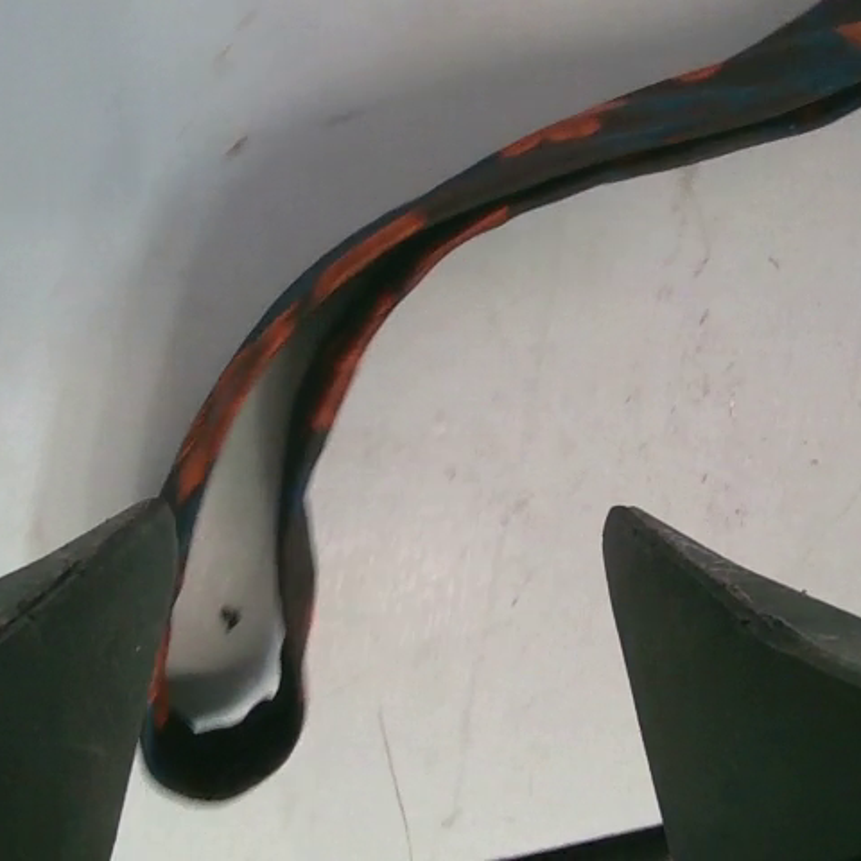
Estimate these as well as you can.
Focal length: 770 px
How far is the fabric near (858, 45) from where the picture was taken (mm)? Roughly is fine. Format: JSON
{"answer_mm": 223}
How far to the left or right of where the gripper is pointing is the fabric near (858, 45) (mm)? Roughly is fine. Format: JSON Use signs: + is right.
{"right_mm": 138}
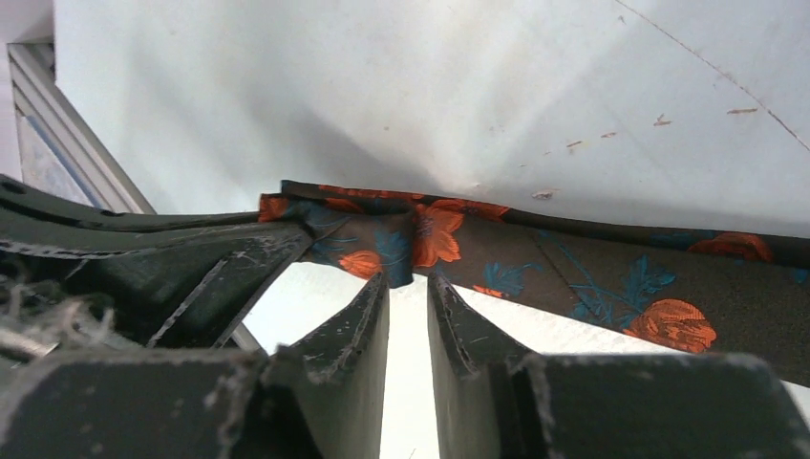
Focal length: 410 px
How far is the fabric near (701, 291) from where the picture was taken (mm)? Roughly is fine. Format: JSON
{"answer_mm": 124}
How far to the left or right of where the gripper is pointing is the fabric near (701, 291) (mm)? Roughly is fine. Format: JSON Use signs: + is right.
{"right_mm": 90}
